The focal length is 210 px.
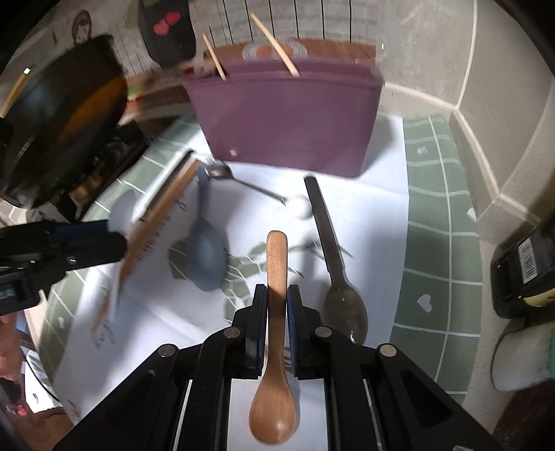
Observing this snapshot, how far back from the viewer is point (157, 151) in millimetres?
266

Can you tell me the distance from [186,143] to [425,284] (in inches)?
13.41

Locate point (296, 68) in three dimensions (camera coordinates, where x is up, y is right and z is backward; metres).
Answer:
(0.179, 0.021, -0.177)

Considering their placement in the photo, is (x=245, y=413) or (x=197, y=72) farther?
(x=197, y=72)

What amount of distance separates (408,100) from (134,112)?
69.4cm

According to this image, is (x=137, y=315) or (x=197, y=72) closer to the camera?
(x=137, y=315)

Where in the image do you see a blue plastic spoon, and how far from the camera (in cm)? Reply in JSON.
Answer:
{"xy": [205, 257], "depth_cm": 17.9}

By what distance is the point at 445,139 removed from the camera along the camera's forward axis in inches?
7.69

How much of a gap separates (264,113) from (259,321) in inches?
6.62

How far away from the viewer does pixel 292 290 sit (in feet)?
0.371

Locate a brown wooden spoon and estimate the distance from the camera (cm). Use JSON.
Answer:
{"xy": [276, 382], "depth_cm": 10.2}

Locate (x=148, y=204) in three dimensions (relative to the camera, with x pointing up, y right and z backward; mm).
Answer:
(37, -152, -220)

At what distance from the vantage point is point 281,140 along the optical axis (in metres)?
0.191

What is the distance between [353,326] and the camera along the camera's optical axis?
134mm

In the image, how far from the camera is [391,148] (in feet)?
0.748

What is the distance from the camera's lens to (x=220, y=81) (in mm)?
148

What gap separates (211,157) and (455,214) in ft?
0.945

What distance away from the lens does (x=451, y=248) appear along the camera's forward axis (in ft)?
0.481

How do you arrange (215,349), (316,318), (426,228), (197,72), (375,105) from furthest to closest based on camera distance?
(197,72) → (426,228) → (375,105) → (316,318) → (215,349)
